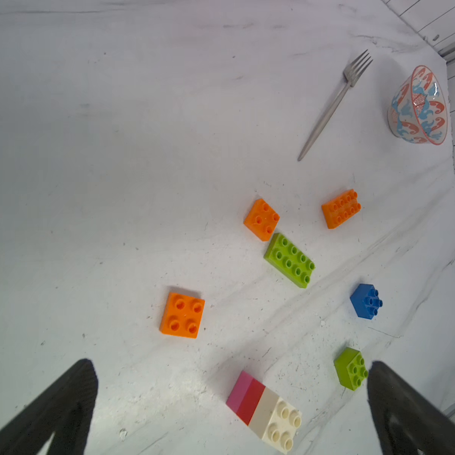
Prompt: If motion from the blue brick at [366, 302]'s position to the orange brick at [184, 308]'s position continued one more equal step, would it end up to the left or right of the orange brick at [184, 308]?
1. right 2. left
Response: 2. left

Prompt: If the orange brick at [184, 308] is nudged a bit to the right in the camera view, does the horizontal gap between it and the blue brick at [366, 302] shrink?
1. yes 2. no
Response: 1. yes

